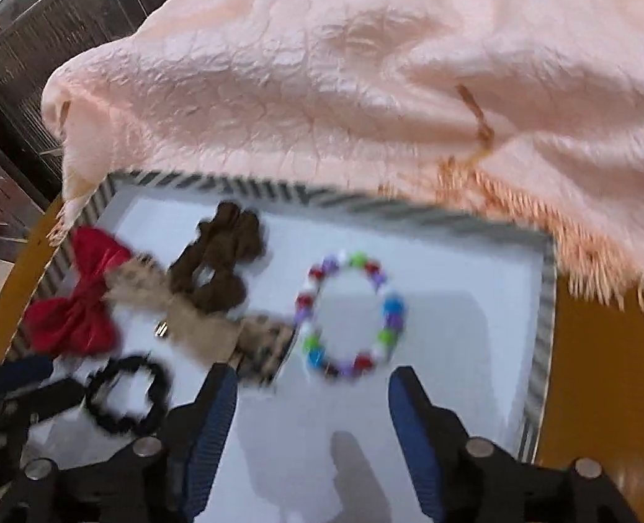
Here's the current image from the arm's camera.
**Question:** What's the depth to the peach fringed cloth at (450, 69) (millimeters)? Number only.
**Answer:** 213

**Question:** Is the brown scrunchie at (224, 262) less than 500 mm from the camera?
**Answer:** Yep.

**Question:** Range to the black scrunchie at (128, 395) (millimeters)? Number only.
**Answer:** 212

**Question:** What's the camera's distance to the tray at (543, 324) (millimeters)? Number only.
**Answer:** 160

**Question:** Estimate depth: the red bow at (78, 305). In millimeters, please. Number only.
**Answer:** 233

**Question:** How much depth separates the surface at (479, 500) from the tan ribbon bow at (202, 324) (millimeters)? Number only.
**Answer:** 136

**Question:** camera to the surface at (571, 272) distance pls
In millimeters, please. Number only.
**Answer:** 199

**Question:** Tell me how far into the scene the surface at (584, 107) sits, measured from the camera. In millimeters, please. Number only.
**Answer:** 166

